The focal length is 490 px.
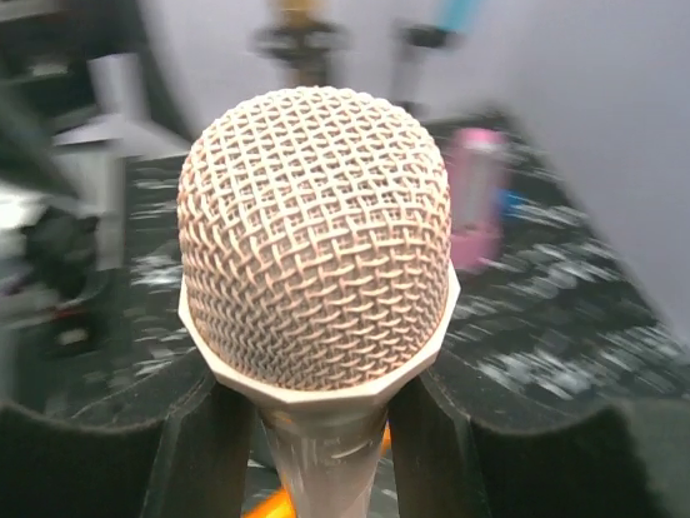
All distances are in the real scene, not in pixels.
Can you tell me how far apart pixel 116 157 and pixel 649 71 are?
0.835 metres

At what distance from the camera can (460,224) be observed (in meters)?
0.672

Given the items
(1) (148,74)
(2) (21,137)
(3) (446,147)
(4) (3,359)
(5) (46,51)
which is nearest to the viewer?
(2) (21,137)

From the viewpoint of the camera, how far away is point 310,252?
0.214ft

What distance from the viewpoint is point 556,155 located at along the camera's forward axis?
34.27 inches

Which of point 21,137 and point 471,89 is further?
point 471,89

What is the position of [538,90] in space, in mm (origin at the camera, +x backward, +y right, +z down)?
(-886, 347, -302)

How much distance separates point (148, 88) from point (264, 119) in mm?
323

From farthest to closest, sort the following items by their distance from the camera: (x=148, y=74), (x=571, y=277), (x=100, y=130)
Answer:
(x=100, y=130) → (x=571, y=277) → (x=148, y=74)

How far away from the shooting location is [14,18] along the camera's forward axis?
0.286 m

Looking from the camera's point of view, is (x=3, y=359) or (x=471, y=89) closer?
(x=3, y=359)

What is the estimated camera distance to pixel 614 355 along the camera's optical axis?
656 mm

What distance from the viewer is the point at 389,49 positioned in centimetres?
84.2

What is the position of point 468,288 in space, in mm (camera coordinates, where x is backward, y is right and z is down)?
(-709, 176, 42)

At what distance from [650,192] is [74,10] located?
721 mm

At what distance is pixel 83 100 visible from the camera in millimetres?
344

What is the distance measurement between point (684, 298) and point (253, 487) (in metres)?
0.776

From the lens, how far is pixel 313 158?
0.071 m

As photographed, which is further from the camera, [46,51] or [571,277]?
[571,277]

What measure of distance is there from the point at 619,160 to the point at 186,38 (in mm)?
677

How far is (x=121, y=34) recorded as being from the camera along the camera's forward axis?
1.105 ft

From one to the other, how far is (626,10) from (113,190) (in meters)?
0.809

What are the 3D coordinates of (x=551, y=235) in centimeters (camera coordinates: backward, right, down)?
(-78.1, 32.5, -3.7)
